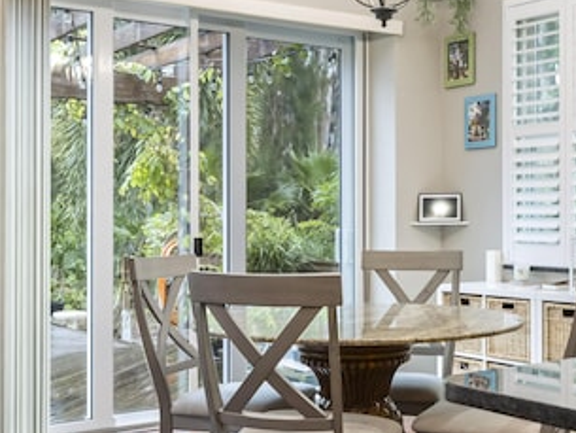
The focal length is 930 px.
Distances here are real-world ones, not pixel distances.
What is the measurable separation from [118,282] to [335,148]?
1677mm

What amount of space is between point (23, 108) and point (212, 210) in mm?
1234

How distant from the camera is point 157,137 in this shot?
16.8 ft

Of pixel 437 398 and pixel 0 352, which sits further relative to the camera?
pixel 0 352

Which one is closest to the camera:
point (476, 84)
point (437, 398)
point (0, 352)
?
point (437, 398)

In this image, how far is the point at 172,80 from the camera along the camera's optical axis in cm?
515

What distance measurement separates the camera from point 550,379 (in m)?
1.35

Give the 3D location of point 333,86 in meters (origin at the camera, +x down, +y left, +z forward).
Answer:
(-0.81, -0.29, 5.86)

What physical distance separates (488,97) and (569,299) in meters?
1.54

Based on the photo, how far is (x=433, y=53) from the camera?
5.87 metres

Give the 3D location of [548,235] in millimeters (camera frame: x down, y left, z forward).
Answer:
(103, -1445, 5076)

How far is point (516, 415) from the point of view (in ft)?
3.91

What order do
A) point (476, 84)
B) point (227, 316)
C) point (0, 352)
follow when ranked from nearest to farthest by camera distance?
1. point (227, 316)
2. point (0, 352)
3. point (476, 84)

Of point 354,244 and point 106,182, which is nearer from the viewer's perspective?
point 106,182

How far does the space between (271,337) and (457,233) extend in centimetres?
307

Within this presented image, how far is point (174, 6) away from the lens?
16.5 ft

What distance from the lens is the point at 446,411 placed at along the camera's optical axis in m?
3.09

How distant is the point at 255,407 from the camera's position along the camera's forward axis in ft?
11.5

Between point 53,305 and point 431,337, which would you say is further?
point 53,305

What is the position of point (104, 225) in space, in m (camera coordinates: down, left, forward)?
(0.05, 0.92, 4.85)

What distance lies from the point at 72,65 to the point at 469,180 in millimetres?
2411

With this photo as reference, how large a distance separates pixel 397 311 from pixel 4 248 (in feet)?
6.19

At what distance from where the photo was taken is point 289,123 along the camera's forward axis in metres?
5.63
